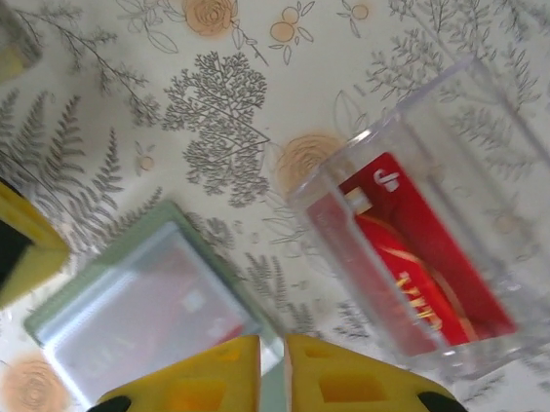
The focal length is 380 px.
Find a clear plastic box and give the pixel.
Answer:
[499, 168]

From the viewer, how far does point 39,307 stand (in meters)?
0.202

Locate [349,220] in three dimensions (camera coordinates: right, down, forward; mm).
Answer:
(34, 7, 176)

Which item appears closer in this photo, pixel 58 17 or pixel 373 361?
pixel 373 361

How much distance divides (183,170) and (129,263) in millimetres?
57

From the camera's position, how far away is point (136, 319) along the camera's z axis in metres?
0.188

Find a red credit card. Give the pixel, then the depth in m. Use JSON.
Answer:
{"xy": [412, 258], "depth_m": 0.161}

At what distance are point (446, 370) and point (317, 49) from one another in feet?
0.583

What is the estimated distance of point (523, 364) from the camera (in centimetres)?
18.7

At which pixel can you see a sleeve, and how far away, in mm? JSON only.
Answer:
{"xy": [153, 306], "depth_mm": 188}

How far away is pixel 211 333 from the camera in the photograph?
18.6cm

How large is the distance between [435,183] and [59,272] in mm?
206

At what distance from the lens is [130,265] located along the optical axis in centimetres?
19.9

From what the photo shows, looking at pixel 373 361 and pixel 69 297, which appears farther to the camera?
pixel 69 297

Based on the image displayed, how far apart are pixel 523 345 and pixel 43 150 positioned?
27.3 centimetres

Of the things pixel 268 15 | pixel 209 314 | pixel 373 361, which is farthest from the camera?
pixel 268 15

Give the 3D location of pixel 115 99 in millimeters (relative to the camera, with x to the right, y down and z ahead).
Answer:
(-89, -59, 210)

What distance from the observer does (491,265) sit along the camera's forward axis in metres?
0.191

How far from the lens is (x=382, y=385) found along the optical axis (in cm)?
6.6

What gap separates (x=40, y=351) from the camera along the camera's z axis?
205 millimetres
